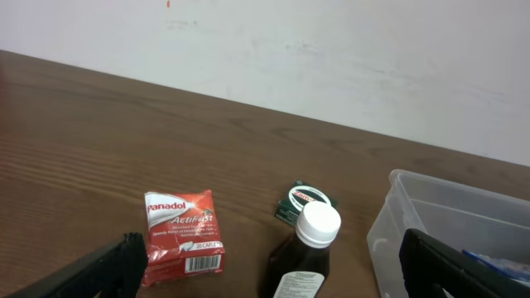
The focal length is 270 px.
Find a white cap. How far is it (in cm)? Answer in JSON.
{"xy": [319, 218], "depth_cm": 19.5}
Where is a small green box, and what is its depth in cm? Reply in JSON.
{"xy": [304, 194], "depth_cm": 34.9}
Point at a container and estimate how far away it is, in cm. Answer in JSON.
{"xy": [475, 218], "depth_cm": 32.2}
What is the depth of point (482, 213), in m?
0.32
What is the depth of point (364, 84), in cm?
58.2
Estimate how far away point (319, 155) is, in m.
0.49
